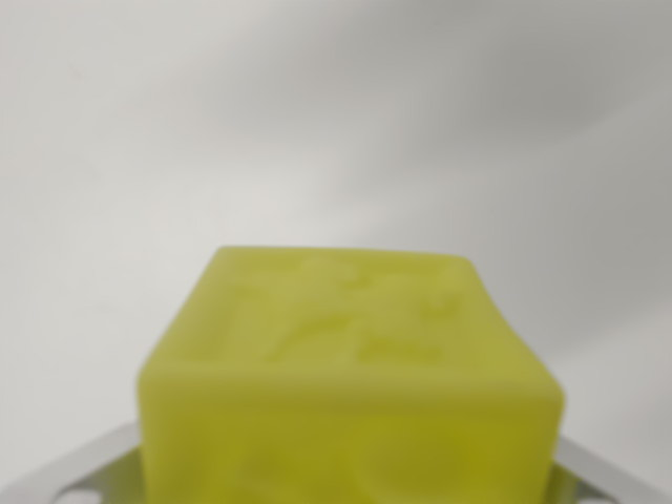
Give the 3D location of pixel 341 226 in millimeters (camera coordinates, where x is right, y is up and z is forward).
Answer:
(-1, 15, 281)

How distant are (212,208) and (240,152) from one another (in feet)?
0.109

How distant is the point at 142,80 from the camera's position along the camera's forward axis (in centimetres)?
25.9

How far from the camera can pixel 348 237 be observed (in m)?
0.283

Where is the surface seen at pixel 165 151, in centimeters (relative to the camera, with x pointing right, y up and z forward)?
(-9.0, 5.1, 26.9)

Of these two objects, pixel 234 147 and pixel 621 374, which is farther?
pixel 621 374

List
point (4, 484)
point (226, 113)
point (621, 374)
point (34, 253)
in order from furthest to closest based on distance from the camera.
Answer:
point (4, 484), point (621, 374), point (34, 253), point (226, 113)

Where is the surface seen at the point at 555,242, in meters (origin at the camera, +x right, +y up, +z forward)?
(0.113, 0.006, 0.284)

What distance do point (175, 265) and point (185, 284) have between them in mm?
12

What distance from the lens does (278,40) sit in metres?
0.253

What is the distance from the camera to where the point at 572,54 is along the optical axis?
255 mm

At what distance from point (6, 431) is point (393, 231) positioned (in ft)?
0.853

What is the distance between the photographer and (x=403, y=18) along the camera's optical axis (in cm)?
25.0

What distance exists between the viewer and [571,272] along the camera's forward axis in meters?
0.289

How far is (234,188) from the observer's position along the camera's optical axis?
275 mm

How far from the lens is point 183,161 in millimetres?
271

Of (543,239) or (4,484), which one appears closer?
(543,239)

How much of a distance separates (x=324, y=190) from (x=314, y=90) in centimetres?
4.9

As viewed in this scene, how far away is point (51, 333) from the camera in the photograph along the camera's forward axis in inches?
11.83

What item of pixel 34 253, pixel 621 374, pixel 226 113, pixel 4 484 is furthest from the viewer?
pixel 4 484

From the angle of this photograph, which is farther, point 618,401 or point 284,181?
point 618,401

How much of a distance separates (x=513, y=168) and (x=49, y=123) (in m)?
0.233

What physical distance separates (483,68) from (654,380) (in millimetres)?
204
